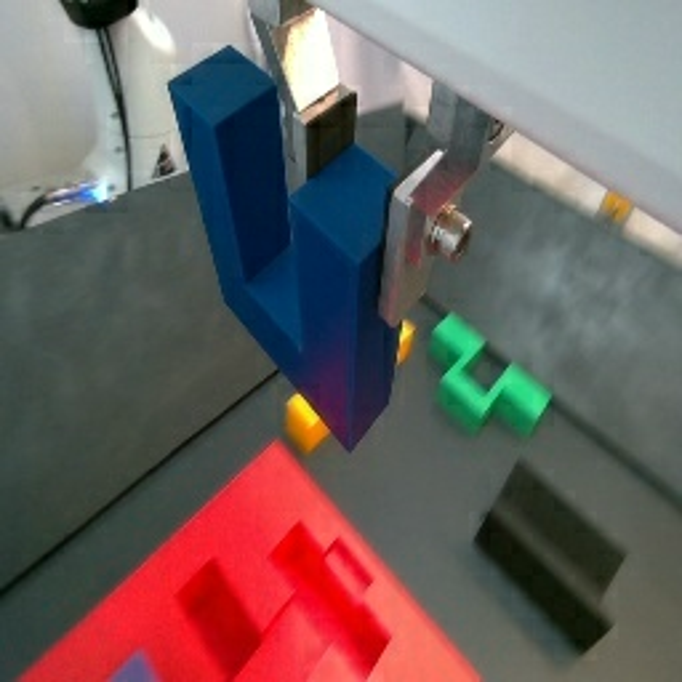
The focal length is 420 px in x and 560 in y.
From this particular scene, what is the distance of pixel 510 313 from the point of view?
0.619 meters

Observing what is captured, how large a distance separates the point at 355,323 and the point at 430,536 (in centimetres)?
35.4

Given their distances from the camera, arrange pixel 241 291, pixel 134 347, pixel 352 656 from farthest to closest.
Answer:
pixel 134 347 > pixel 352 656 > pixel 241 291

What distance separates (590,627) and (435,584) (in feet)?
0.447

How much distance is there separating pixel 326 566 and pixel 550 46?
13.65 inches

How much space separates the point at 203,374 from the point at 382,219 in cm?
38.3

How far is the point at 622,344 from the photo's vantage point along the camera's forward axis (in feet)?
1.824

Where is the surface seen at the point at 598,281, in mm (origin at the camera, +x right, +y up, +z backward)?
(372, 66, -580)

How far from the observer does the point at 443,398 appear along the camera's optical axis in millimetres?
544

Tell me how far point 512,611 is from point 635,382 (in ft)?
1.004

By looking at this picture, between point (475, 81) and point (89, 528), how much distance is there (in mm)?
439

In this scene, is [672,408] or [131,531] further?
[672,408]

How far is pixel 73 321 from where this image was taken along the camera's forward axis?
0.392m

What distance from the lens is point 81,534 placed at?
38.5 cm

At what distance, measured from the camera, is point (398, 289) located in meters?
0.125

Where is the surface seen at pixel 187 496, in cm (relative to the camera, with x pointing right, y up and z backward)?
(-14.8, -11.7, -42.3)

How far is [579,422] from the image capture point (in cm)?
56.3

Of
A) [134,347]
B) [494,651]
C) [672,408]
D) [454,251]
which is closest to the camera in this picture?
[454,251]

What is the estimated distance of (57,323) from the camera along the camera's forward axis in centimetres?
38.3

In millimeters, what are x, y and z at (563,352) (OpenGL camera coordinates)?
(324, -9, -582)

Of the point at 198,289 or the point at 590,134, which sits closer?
the point at 590,134

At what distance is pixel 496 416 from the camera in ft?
1.813

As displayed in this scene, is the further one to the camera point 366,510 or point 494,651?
point 366,510
